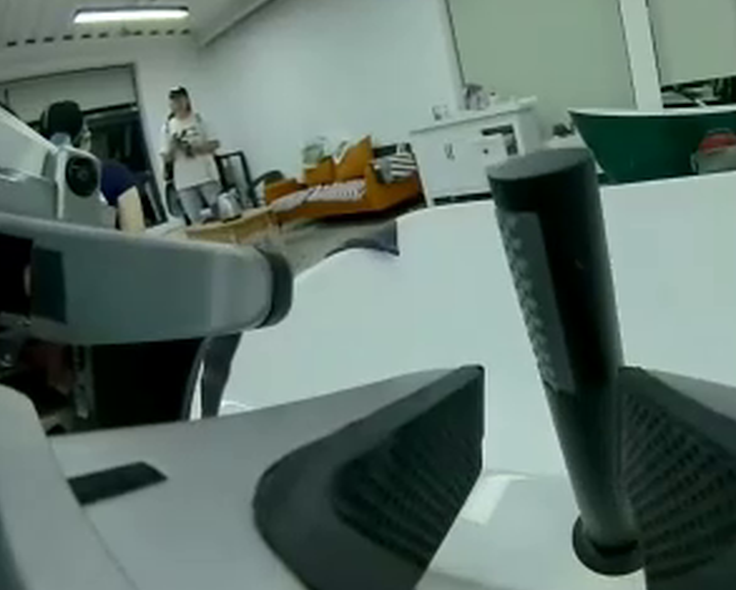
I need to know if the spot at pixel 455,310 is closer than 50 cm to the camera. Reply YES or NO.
NO.
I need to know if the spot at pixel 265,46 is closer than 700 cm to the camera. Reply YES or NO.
YES.
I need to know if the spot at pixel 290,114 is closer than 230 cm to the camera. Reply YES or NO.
NO.
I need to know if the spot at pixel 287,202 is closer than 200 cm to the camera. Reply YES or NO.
NO.
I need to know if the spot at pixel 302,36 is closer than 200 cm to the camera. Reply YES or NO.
NO.
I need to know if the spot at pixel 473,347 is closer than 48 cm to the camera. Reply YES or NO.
NO.
